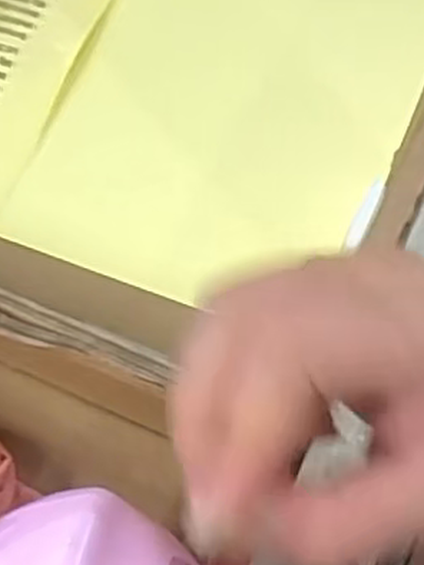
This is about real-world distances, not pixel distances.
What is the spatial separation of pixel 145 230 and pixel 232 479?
0.670 ft

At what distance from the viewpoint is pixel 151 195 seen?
0.378 meters

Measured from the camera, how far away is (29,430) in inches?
13.29

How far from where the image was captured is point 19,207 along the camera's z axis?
379 mm

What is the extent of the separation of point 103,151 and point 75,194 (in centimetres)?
2.4

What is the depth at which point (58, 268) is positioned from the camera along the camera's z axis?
1.213 ft

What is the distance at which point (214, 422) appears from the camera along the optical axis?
0.592ft

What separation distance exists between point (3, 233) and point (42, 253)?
1.9 cm

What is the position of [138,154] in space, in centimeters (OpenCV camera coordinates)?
(-3.2, -5.3, 38.6)

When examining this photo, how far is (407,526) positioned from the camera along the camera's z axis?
0.187m

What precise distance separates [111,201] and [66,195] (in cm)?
1.9

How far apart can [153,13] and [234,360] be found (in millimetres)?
272

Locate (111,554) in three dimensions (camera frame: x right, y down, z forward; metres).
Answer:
(-0.022, 0.058, 0.178)

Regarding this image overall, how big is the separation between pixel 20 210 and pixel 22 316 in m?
0.086

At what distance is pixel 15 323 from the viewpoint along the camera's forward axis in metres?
0.304

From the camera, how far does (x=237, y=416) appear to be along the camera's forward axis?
7.04 inches

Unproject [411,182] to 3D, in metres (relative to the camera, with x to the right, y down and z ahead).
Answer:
(0.072, -0.035, 0.321)

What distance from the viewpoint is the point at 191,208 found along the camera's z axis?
14.84 inches
